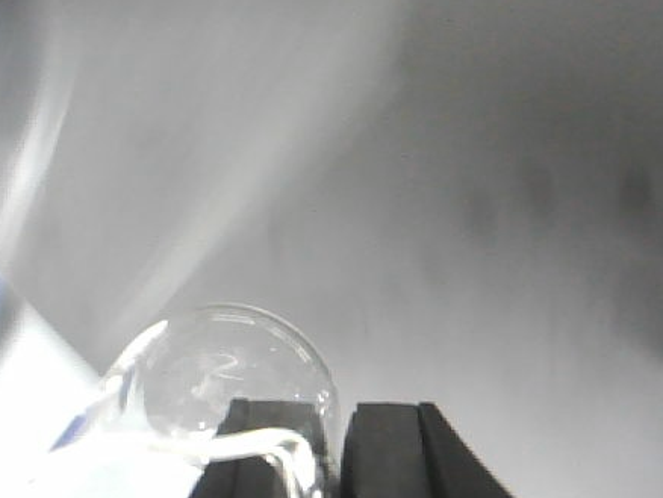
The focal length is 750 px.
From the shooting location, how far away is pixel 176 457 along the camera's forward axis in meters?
0.113

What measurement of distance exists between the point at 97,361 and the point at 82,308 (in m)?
0.030

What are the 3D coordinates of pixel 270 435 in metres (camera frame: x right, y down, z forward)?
(-0.008, 0.026, 0.103)

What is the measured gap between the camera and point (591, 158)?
31.1cm

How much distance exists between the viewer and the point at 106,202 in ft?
1.176

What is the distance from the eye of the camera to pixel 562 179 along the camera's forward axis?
31.4cm

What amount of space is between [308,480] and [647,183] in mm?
246

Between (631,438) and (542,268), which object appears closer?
(631,438)

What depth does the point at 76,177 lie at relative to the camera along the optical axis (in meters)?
0.366

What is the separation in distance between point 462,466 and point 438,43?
0.266 m

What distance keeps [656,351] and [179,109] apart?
0.219m

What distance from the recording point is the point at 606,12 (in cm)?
31.8

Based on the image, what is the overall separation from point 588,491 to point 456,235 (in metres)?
0.114

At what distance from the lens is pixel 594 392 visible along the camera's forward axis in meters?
0.290

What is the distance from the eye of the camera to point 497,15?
32.6 centimetres

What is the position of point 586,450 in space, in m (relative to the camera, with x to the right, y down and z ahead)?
(0.097, 0.077, 0.286)

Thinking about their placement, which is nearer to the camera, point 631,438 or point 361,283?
point 631,438

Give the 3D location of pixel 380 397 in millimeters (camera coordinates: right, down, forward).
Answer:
(22, 66, 329)

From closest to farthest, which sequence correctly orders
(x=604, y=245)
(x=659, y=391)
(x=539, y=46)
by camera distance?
(x=659, y=391)
(x=604, y=245)
(x=539, y=46)

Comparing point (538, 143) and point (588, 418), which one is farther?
point (538, 143)

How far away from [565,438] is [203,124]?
199 mm

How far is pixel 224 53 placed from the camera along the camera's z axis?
1.048ft

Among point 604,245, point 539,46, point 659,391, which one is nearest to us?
point 659,391
